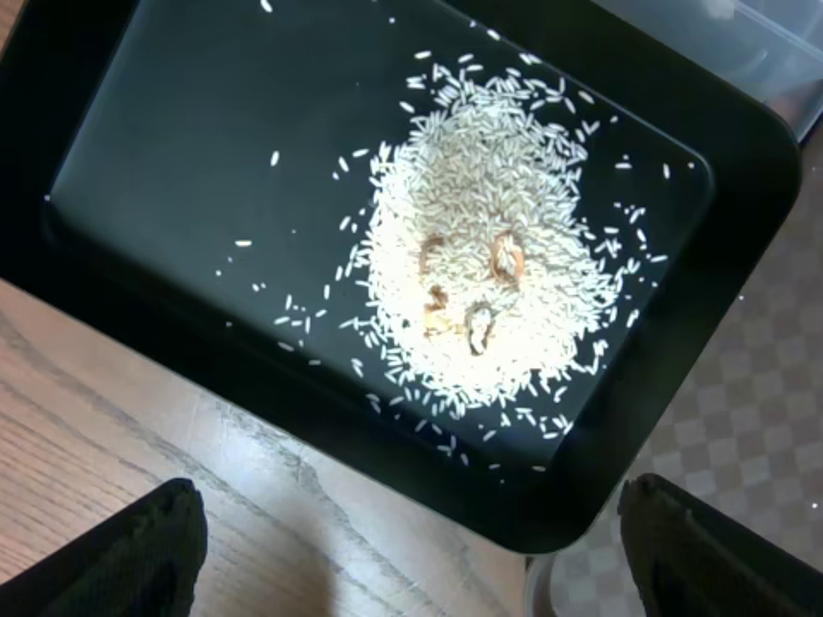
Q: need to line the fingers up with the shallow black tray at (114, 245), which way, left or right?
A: left
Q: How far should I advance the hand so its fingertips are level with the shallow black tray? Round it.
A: around 16 centimeters
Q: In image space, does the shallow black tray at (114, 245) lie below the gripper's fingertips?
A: no
